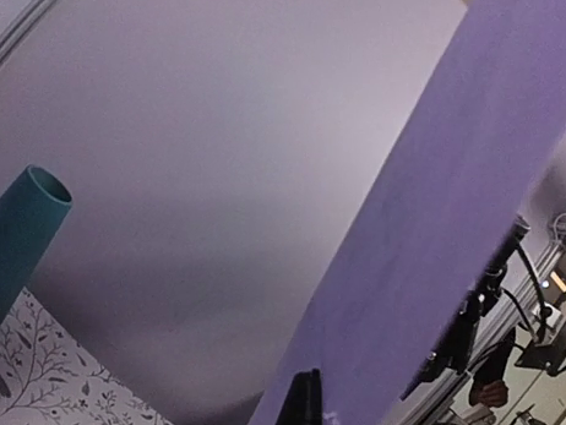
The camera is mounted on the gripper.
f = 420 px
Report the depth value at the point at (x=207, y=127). The range from the camera to the point at (x=207, y=127) is 668 mm.
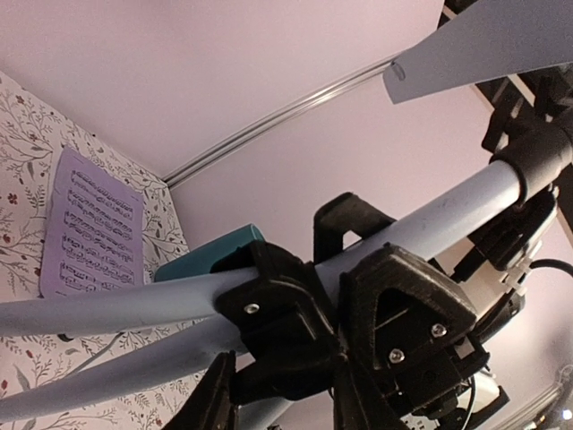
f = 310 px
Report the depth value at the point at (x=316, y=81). The range from the camera to the point at (x=316, y=81) is 772 mm.
